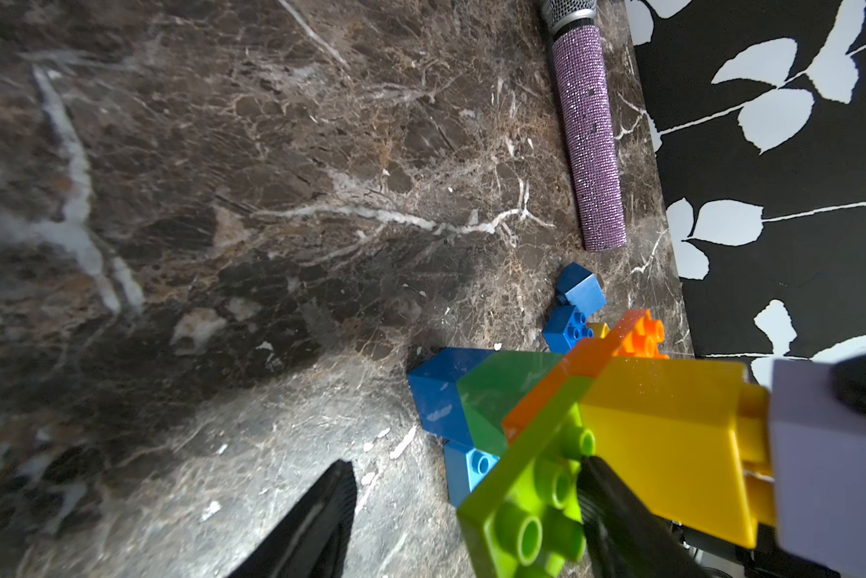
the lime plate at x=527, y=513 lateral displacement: right 0.015 m
